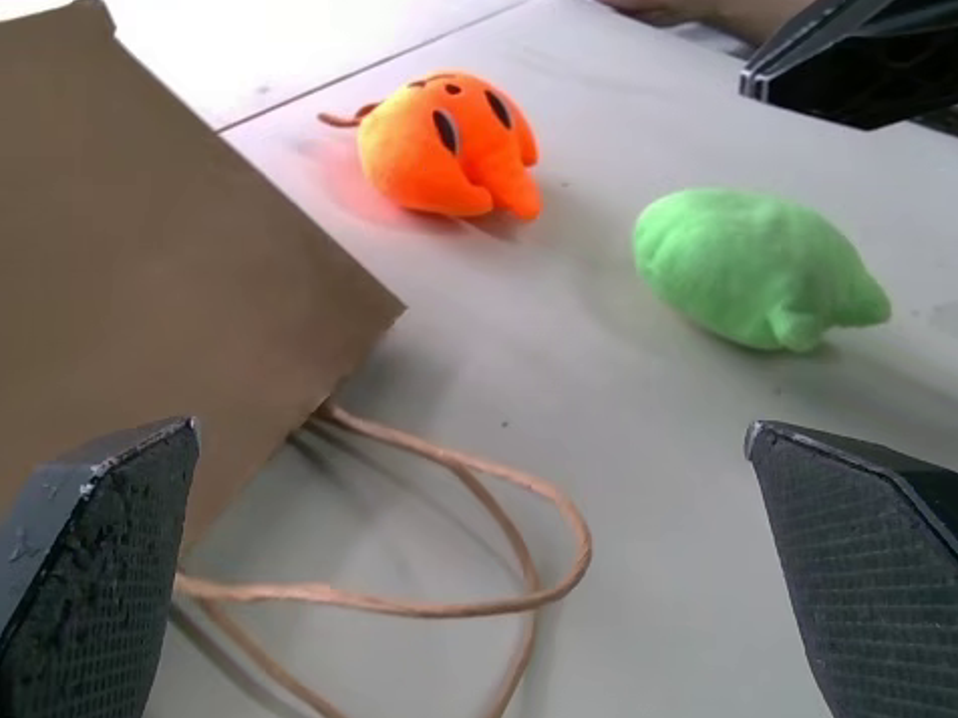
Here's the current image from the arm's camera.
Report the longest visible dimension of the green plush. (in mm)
Roughly 111 mm.
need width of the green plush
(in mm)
Roughly 62 mm.
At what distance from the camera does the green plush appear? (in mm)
Roughly 299 mm.
